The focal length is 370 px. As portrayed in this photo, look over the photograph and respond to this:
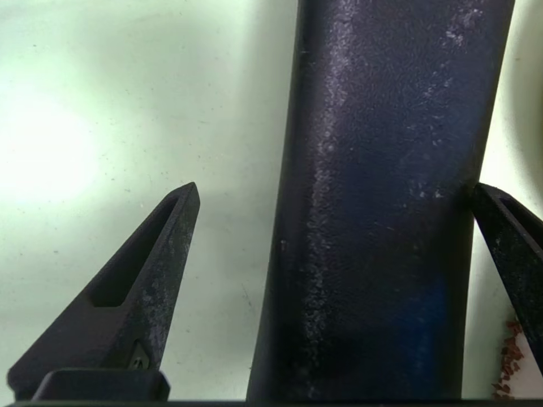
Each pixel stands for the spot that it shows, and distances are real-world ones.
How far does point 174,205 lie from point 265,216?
45 mm

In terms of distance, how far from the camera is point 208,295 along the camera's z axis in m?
0.148

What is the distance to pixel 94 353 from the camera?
0.067 m

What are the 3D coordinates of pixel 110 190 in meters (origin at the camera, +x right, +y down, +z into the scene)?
(-0.064, -0.005, 0.153)

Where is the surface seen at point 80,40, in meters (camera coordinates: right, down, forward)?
(-0.077, -0.066, 0.153)

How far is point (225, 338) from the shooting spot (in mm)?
148

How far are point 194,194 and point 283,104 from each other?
0.171ft

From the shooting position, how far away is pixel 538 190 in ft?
0.431

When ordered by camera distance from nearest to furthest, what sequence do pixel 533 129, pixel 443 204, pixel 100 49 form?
pixel 443 204
pixel 533 129
pixel 100 49

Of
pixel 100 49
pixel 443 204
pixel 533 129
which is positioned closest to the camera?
pixel 443 204

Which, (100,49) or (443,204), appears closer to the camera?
(443,204)

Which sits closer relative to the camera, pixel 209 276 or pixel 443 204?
pixel 443 204

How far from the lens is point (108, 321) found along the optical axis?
2.88 inches

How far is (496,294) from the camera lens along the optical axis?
13.4 cm

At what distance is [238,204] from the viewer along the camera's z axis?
0.480ft

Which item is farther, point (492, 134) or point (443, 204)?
point (492, 134)

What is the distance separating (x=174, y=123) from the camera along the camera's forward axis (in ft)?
0.489

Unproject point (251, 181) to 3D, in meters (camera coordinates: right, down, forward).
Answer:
(-0.008, -0.009, 0.145)

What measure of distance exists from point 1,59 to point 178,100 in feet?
0.245

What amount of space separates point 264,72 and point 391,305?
99mm

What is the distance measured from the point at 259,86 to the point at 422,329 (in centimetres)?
10.5

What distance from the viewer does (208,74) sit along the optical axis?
14.7 cm

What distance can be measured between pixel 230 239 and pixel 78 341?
0.264 feet
